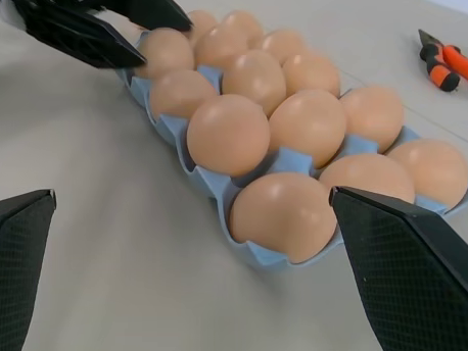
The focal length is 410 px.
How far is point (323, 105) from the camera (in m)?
0.22
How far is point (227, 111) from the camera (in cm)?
20.3
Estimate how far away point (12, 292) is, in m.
0.08
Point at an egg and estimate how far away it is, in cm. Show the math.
Pixel: (281, 212)
Opposite edges: (237, 195), (333, 231)
Span in the image = sqrt((333 - 237)^2 + (231 - 195)^2) = 103 px
Physical span ≈ 4.4 cm
Depth = focal length * physical span / span in the image = 410 * 4.4 / 103 = 17.5 cm
